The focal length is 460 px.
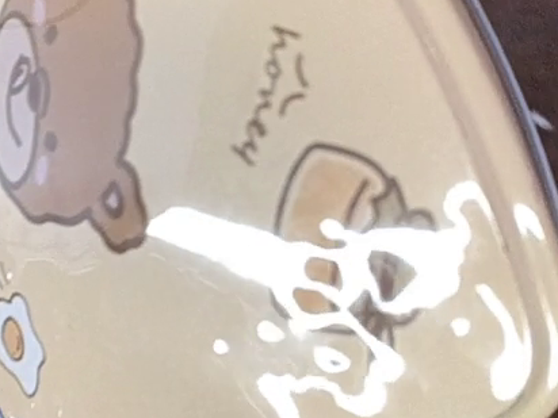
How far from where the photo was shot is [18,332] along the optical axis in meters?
0.080

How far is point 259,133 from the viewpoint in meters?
0.057

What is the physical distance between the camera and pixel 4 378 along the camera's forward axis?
0.282 ft

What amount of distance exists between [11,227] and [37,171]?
0.014 meters

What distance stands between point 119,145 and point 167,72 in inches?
0.52

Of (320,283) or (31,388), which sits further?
(31,388)

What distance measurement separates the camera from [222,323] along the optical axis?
0.062 m

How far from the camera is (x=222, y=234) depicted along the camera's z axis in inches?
2.38

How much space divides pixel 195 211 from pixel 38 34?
44 millimetres

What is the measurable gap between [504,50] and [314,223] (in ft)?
0.202

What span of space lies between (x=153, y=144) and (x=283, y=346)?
0.033 metres

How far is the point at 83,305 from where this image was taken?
0.234ft

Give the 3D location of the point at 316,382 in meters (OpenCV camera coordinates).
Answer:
(0.005, 0.023, 0.058)

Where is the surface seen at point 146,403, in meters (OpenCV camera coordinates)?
(-0.021, 0.033, 0.069)

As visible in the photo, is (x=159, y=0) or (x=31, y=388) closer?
(x=159, y=0)

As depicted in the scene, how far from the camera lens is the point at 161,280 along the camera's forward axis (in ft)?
0.213

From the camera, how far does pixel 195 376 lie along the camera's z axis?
0.065 m

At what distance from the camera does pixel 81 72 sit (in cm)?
6.6

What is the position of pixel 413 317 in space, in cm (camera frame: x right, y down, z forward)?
(1.6, 1.3, 5.3)

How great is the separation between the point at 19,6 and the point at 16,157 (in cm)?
2.9
